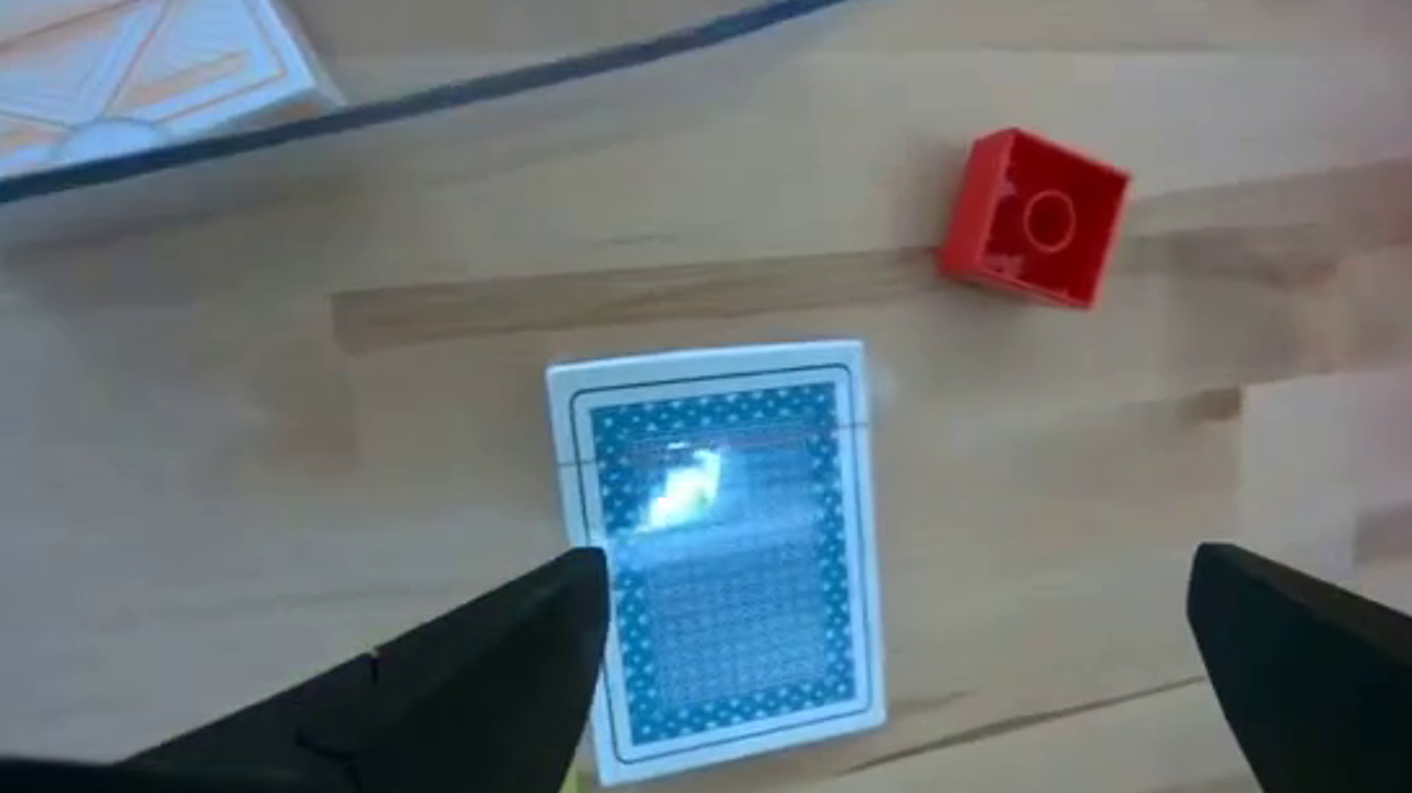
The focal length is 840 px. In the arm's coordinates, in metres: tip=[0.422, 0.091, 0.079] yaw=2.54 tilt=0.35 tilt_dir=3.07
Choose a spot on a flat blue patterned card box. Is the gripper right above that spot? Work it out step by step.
Flat blue patterned card box: at (724, 555)
Going straight down, the gripper lands at: (775, 466)
Error right in the image ≈ -0.011 m
Error up in the image ≈ -0.019 m
Image right, in the arm's axes = (cos(yaw), sin(yaw)) = (cos(2.54), sin(2.54)) = (-0.824, 0.566)
Image up, in the arm's axes = (-sin(yaw), cos(yaw)) = (-0.566, -0.824)
Move = error right × image right + error up × image up = -0.011 × (-0.824, 0.566) + (-0.019) × (-0.566, -0.824) = (0.020, 0.009) m
New position = tip + move = (0.422, 0.091) + (0.020, 0.009) = (0.442, 0.100) m
Length of the move = √(0.020² + 0.009²) = 0.022 m
Lined up (within 0.02 m)? 0.022 ≥ 0.02, so no
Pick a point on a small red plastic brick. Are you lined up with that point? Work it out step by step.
Small red plastic brick: at (1032, 216)
Going straight down, the gripper lands at: (775, 466)
Error right in the image ≈ 0.062 m
Error up in the image ≈ 0.053 m
Image right, in the arm's axes = (cos(yaw), sin(yaw)) = (cos(2.54), sin(2.54)) = (-0.824, 0.566)
Image up, in the arm's axes = (-sin(yaw), cos(yaw)) = (-0.566, -0.824)
Move = error right × image right + error up × image up = 0.062 × (-0.824, 0.566) + 0.053 × (-0.566, -0.824) = (-0.081, -0.009) m
New position = tip + move = (0.422, 0.091) + (-0.081, -0.009) = (0.341, 0.082) m
Length of the move = √((-0.081)² + (-0.009)²) = 0.081 m
Lined up (within 0.02 m)? 0.081 ≥ 0.02, so no
